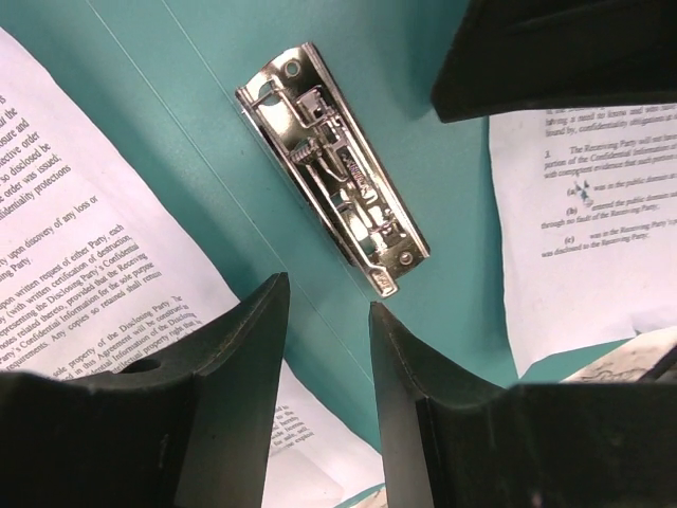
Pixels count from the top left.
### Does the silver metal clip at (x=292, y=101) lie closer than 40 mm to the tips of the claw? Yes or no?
No

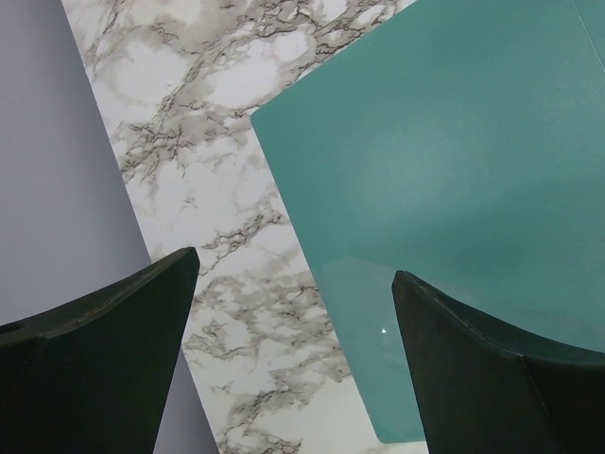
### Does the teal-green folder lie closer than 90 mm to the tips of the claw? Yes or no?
No

